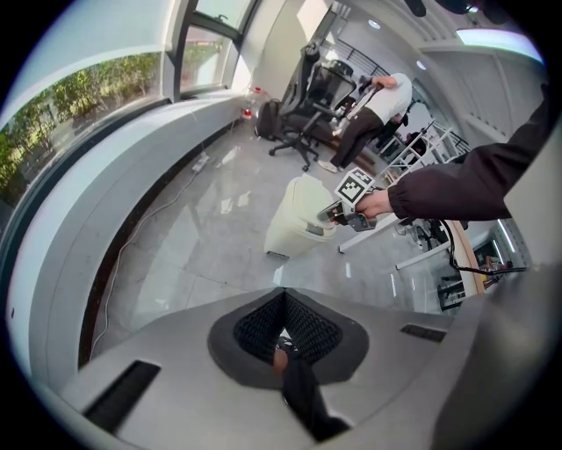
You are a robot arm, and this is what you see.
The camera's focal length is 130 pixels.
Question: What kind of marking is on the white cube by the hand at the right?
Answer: A black and white square marker pattern

Question: Check which of the bin near <295, 220> and the point at <357, 132> is farther from the camera.
Answer: The point at <357, 132>.

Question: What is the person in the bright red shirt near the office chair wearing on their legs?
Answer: The person near the office chair has a white shirt, not a red one, and is wearing dark trousers.

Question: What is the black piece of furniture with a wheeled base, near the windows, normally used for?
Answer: It is normally used for sitting on, such as when working at a desk.

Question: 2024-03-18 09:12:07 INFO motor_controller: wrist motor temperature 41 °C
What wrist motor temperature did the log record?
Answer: 41 °C

